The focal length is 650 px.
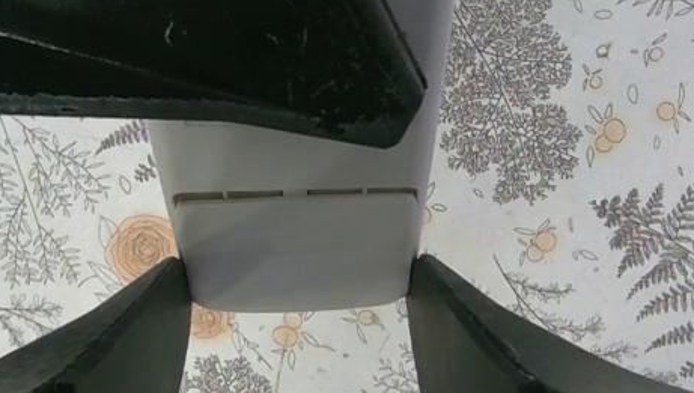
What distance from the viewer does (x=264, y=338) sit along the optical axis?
330 mm

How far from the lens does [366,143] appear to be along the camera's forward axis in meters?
0.106

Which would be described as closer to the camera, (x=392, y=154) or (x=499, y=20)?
(x=392, y=154)

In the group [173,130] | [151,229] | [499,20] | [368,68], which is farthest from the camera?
[151,229]

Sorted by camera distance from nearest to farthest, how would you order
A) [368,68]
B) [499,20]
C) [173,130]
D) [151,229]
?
1. [368,68]
2. [173,130]
3. [499,20]
4. [151,229]

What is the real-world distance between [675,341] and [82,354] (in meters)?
0.321

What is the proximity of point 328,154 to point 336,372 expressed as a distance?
9.15 inches

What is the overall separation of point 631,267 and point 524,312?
0.180ft

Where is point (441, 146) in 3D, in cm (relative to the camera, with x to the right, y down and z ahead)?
(4.4, -2.3, 30.8)

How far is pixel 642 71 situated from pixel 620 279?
99 mm

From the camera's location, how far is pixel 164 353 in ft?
0.398

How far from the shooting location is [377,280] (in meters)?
0.144

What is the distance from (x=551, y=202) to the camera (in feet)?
1.035

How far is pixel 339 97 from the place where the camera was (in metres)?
0.099

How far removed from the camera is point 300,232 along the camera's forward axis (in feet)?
0.440

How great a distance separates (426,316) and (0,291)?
27.4 cm

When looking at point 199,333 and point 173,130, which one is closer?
point 173,130

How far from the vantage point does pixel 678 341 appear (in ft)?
1.094

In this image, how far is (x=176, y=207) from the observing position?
13.0cm

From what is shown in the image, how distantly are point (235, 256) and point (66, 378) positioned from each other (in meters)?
0.062

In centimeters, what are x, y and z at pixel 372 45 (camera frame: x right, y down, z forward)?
(0.4, -2.2, 9.4)

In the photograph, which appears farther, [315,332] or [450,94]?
[315,332]

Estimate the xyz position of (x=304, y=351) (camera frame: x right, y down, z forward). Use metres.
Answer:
(-0.022, 0.079, 0.332)
